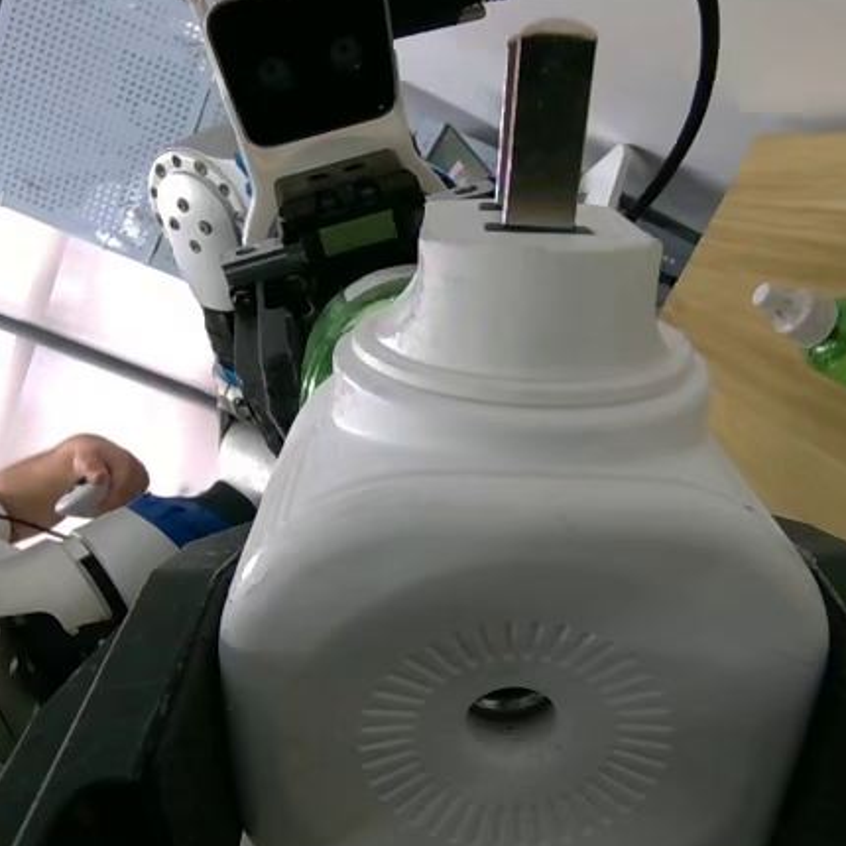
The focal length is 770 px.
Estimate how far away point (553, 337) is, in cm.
6.4
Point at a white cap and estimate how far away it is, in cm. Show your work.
Location: (803, 315)
Edge pixels: (757, 293), (830, 330)
Span in the image = √((830 - 757)² + (330 - 293)²) = 82 px
Real span ≈ 4.4 cm
Depth = focal length · real span / span in the image = 770 · 4.4 / 82 = 41.3 cm
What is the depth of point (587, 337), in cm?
6.4
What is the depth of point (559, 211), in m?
0.07
